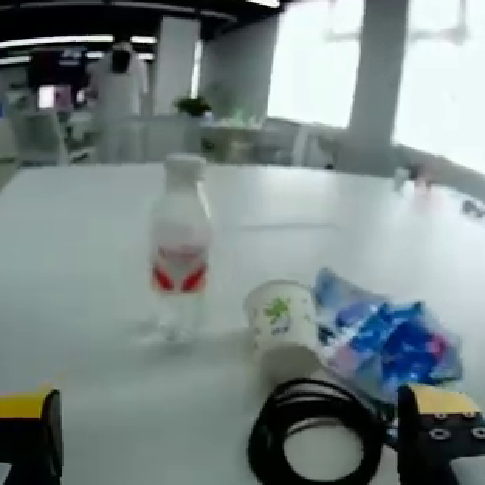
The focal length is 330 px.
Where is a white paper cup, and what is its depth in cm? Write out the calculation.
Pixel: (278, 306)
Endpoints: (251, 336), (317, 325)
Span in the image = √((317 - 251)² + (336 - 325)²) = 67 px
True span ≈ 5.9 cm
Distance from the camera = focal length · true span / span in the image = 330 · 5.9 / 67 = 29.1 cm
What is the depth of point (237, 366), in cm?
29.6
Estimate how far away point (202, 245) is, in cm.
27.2
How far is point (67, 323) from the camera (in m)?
0.320
